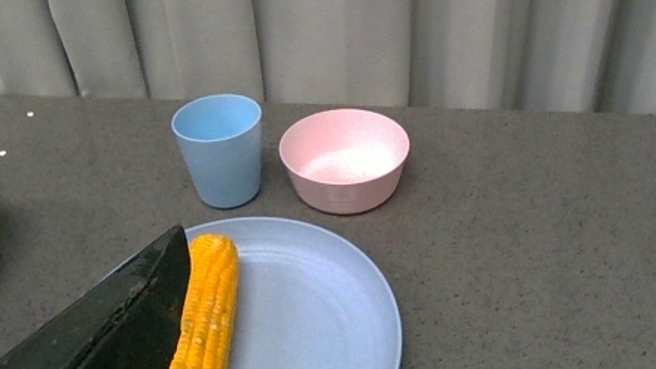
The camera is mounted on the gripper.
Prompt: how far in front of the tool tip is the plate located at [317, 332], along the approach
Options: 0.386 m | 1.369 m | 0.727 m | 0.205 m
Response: 0.205 m

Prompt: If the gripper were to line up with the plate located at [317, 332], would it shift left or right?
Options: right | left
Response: left

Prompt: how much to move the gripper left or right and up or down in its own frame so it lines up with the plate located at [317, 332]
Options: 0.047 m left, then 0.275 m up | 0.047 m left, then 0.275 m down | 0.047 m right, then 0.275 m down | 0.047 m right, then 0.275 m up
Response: 0.047 m left, then 0.275 m down

